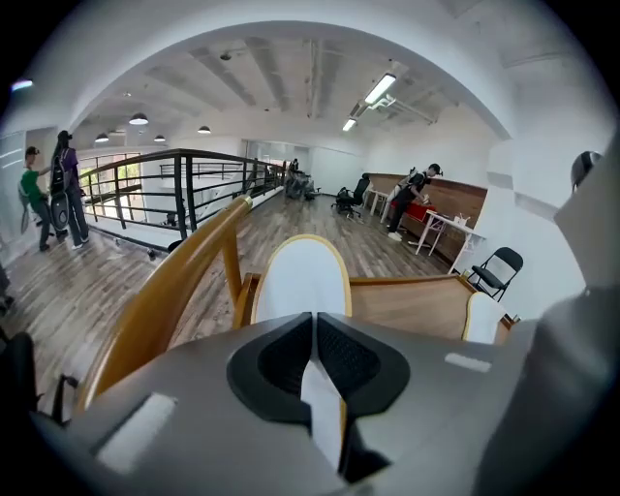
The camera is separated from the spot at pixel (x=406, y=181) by 7.4 ft.
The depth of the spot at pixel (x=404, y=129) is 10.2 ft.
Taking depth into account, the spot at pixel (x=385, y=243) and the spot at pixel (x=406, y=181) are 4.0 ft apart.
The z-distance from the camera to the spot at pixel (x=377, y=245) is 7.3 ft.
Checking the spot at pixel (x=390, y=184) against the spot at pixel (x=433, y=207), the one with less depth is the spot at pixel (x=433, y=207).
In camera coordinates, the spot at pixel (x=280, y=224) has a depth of 7.8 ft.
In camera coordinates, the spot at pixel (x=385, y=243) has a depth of 7.8 ft.
